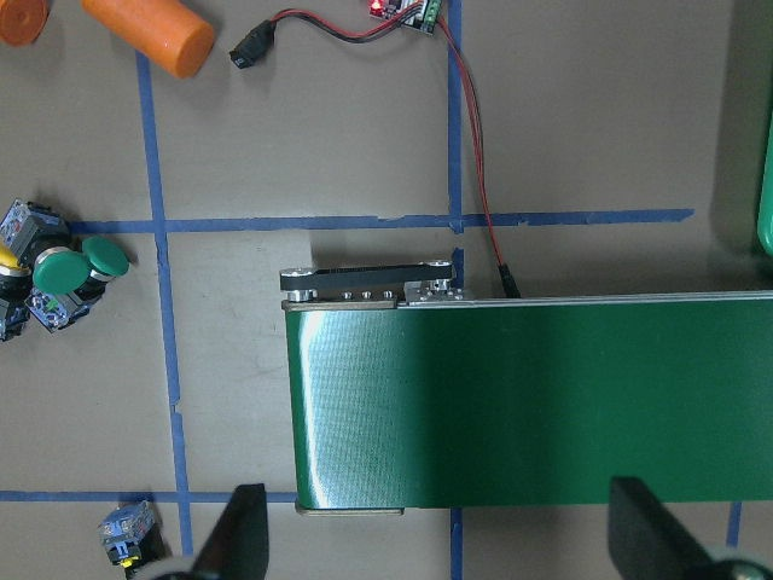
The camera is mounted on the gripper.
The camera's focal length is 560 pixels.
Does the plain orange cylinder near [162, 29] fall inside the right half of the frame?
no
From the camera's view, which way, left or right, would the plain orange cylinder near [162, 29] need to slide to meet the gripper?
right
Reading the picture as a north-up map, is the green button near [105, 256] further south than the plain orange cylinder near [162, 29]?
yes
